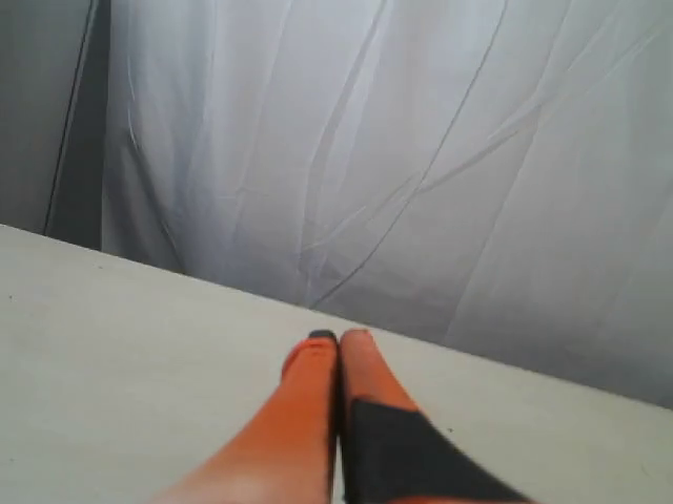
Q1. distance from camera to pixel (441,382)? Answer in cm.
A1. 66.9 centimetres.

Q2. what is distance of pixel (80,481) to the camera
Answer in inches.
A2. 14.6 inches.

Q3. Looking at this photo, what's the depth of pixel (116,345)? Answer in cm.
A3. About 52.1 centimetres from the camera.

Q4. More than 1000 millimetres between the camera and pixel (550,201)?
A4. Nope.

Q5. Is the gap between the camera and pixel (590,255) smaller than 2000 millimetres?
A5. Yep.

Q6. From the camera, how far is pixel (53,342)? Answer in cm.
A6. Looks like 49.5 centimetres.

